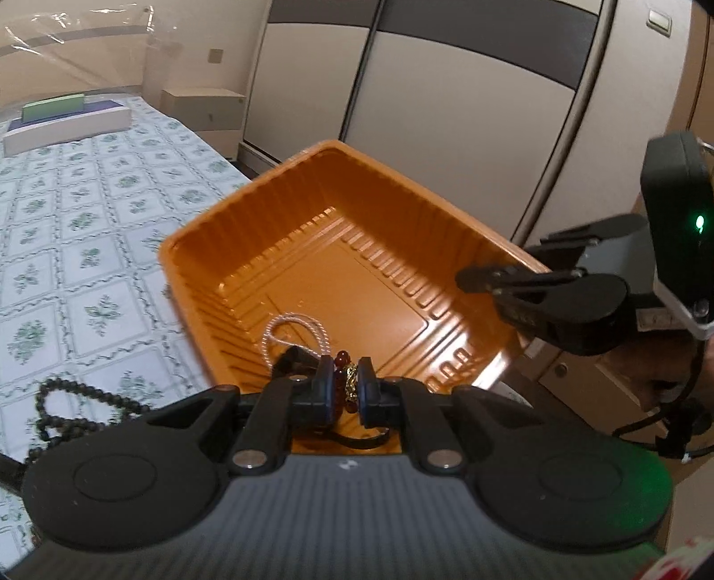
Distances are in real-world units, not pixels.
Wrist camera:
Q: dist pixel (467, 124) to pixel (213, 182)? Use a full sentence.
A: The segment joining pixel (467, 124) and pixel (213, 182) has a length of 34.5 inches.
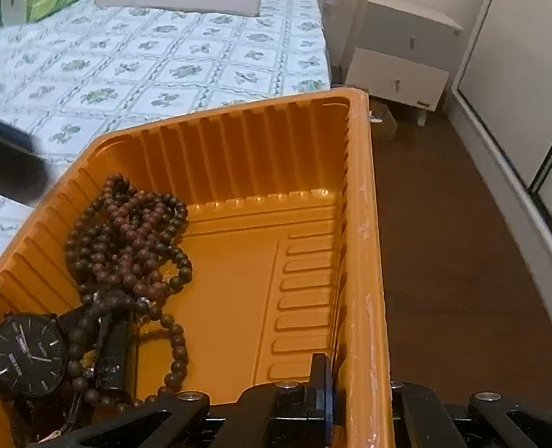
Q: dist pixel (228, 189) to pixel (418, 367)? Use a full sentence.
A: The segment joining pixel (228, 189) and pixel (418, 367) has a length of 30.4 inches.
